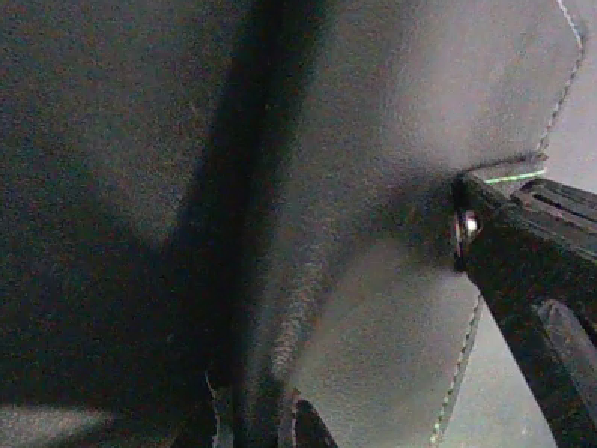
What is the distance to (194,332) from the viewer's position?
0.094 metres

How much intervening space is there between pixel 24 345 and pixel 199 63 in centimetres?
4.5

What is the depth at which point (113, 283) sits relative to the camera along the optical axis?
0.267ft

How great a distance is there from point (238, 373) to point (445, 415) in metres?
0.095

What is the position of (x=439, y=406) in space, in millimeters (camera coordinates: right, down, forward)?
(37, 48, 159)

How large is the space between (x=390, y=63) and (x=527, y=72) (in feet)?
0.199

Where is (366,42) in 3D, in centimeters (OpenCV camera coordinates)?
(1.1, -2.9, 9.7)

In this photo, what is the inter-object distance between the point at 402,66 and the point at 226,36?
3.6 centimetres

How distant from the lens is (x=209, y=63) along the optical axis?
83mm

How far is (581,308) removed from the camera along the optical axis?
9.2cm

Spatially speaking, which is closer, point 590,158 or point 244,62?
point 244,62

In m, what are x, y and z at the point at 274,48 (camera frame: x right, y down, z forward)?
(-0.004, -0.027, 0.090)

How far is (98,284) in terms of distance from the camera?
0.262ft

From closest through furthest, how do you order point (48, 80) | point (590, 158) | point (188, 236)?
point (48, 80), point (188, 236), point (590, 158)

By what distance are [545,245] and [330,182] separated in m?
0.035

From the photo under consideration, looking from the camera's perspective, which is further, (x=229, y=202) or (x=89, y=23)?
(x=229, y=202)

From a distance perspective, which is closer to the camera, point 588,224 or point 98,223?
point 98,223

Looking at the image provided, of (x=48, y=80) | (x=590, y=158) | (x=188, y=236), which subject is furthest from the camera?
(x=590, y=158)

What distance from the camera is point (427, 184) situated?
0.124 meters

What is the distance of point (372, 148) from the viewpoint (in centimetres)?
10.5

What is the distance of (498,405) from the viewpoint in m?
0.191

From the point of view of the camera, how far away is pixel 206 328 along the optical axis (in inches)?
3.77

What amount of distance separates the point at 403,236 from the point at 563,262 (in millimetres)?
35
